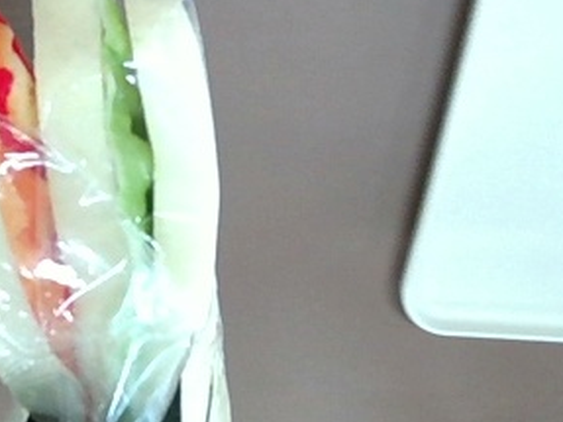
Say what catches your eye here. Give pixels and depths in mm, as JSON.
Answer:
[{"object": "sandwich", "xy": [67, 199], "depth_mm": 128}]

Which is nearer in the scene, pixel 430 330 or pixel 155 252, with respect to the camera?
pixel 155 252

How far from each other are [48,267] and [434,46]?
33.1cm

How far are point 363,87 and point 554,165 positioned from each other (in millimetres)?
125

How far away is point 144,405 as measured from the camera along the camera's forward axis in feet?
0.421

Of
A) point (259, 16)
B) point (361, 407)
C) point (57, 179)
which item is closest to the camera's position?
point (57, 179)

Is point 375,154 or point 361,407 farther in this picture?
point 361,407

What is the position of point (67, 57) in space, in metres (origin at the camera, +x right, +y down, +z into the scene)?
(-0.039, -0.028, 0.135)

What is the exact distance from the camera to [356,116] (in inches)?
16.87

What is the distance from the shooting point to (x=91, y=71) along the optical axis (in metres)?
0.135

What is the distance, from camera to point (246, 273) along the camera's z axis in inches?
18.21

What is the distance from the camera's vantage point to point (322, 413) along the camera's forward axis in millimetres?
521

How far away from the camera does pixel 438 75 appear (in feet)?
1.398

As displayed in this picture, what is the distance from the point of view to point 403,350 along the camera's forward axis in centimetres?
50.8

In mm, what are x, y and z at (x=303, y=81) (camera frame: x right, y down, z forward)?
(11, -70, 413)

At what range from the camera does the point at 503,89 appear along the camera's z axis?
17.08 inches

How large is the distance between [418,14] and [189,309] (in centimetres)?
31.3

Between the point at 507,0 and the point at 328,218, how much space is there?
0.502ft
